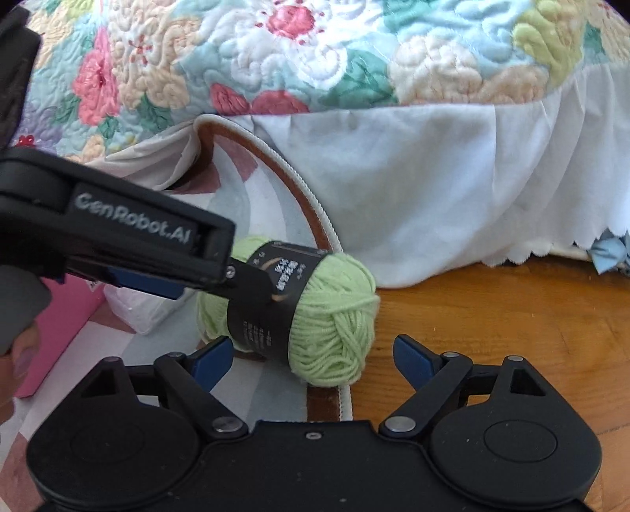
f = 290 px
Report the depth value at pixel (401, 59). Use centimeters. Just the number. 15.7
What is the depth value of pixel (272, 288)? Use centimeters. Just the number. 15.6
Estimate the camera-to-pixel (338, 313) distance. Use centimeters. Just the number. 14.8
